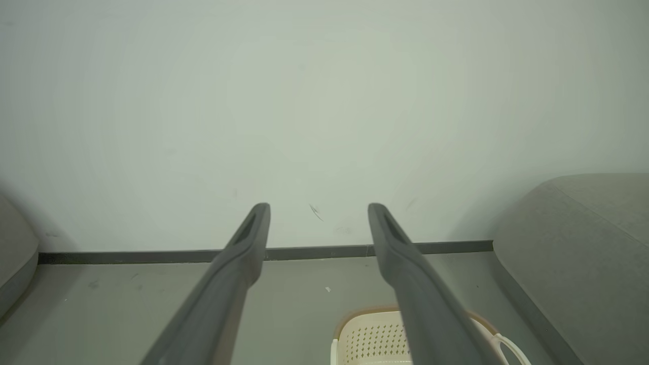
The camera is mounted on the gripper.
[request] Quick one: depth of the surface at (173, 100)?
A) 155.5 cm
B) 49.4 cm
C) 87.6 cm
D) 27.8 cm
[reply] B)
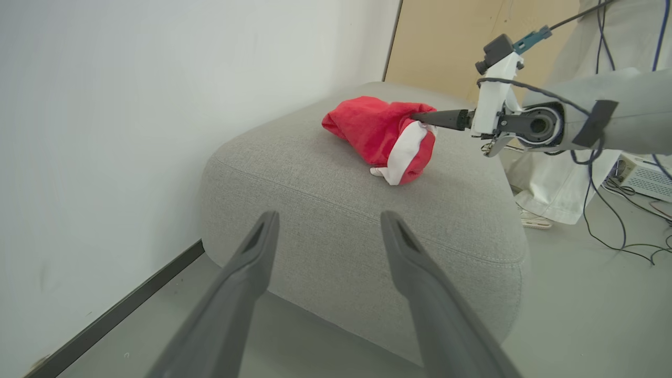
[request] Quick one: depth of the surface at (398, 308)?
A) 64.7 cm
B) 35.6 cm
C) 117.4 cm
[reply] B)
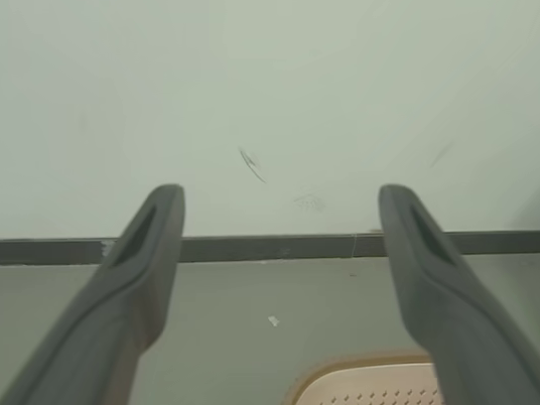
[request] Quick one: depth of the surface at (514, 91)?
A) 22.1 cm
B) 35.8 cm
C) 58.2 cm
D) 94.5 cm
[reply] C)
